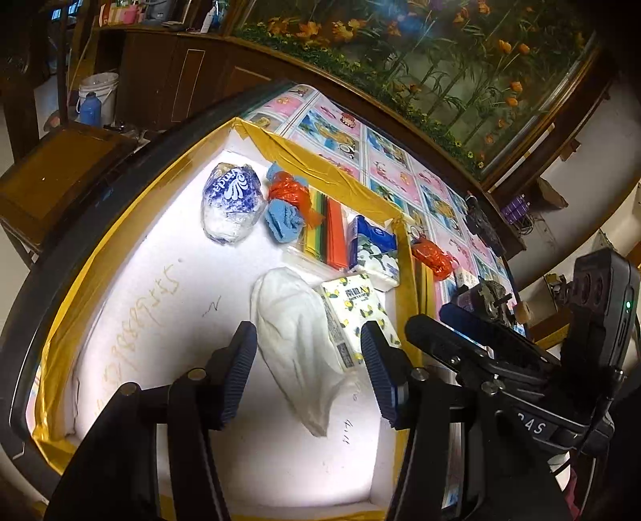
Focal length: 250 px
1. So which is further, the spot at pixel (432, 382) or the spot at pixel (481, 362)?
The spot at pixel (481, 362)
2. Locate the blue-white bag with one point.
(232, 209)
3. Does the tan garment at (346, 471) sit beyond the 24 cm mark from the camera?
Not in frame
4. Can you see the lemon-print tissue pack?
Yes
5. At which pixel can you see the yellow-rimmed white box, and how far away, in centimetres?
(120, 225), 11.2 cm
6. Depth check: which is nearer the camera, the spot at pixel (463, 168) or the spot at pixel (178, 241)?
The spot at pixel (178, 241)
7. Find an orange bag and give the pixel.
(290, 190)
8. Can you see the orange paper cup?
No
